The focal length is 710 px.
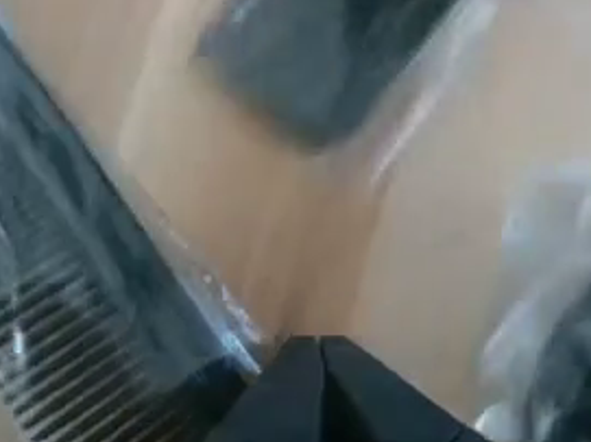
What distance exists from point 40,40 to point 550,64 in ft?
0.275

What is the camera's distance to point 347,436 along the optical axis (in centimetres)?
8.2

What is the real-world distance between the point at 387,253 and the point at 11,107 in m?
0.062

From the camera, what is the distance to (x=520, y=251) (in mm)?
117

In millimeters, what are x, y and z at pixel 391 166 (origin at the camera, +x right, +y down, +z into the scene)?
(15, -9, 115)

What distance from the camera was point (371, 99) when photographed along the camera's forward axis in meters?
0.115

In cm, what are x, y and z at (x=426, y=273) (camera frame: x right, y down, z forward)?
(2.1, 0.8, 11.4)

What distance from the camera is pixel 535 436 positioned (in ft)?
0.372

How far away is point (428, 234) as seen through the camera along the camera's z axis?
115mm

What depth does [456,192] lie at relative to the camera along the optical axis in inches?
4.57

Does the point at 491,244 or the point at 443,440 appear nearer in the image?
the point at 443,440

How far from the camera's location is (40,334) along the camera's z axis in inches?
4.02

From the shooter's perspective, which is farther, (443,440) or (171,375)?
(171,375)

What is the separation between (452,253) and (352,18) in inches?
1.63

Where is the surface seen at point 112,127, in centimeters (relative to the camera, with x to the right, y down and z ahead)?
(-2.9, -1.5, 11.0)

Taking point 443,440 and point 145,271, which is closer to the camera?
point 443,440

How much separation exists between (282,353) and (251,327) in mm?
13

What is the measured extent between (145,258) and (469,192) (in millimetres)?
53

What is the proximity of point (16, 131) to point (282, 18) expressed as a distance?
45 millimetres

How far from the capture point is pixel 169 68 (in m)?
0.112

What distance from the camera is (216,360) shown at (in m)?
0.106
